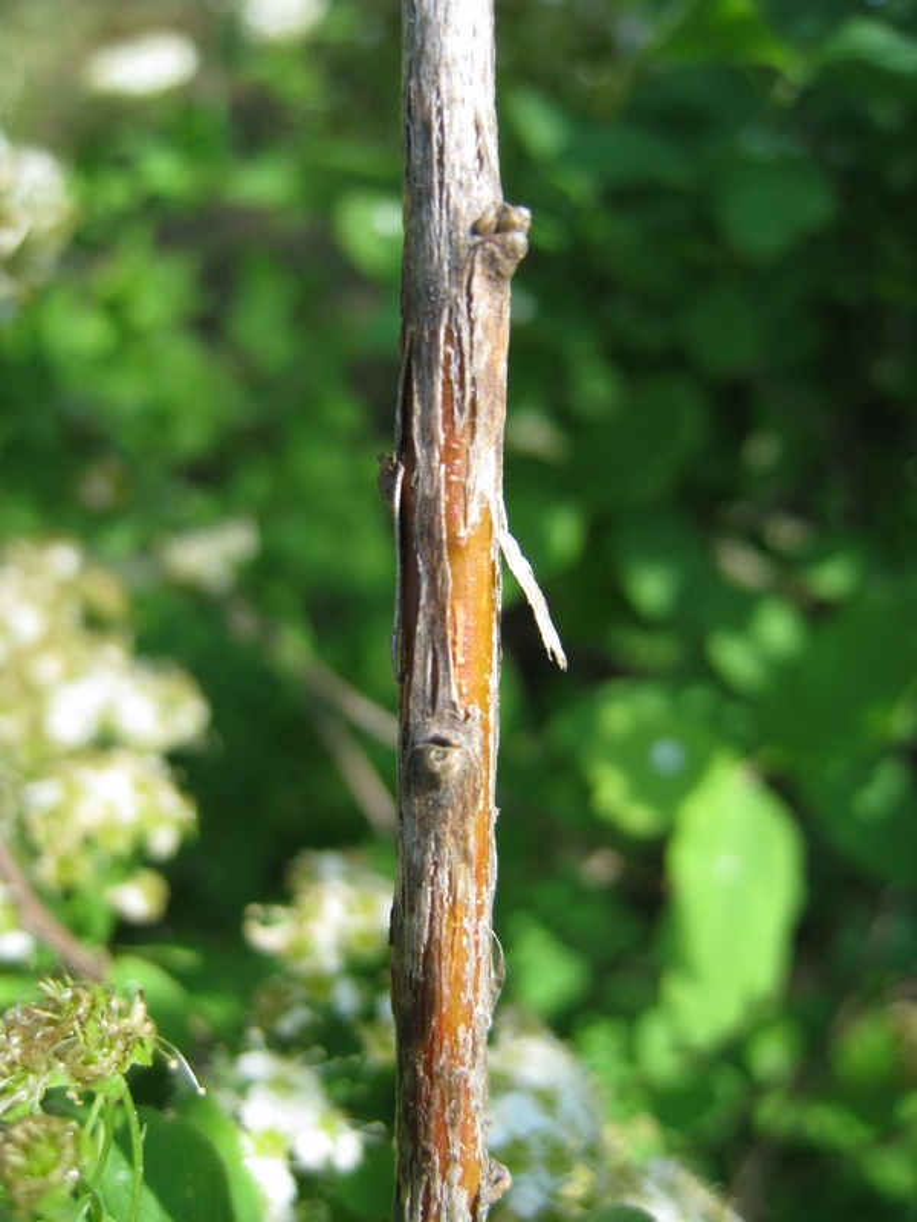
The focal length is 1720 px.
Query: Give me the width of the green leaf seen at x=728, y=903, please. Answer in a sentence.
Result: To grasp the green leaf seen at x=728, y=903, the gripper must open about 0.6 inches.
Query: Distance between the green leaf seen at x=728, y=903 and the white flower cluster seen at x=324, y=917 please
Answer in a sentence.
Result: A string stretched from the green leaf seen at x=728, y=903 to the white flower cluster seen at x=324, y=917 would measure 2.3 inches.
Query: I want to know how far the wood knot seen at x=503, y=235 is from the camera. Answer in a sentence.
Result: The wood knot seen at x=503, y=235 sits 4.8 inches from the camera.
